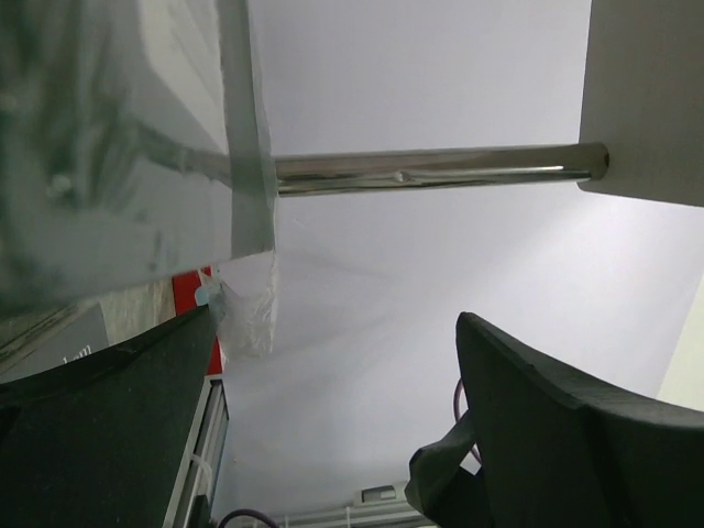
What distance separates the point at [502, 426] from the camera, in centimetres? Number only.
10.2
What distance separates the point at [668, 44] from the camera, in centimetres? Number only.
22.3
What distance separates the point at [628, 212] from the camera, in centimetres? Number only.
68.4
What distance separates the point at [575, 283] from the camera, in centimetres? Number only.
71.6
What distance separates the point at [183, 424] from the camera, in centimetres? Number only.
12.2
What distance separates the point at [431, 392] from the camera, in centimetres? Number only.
74.0
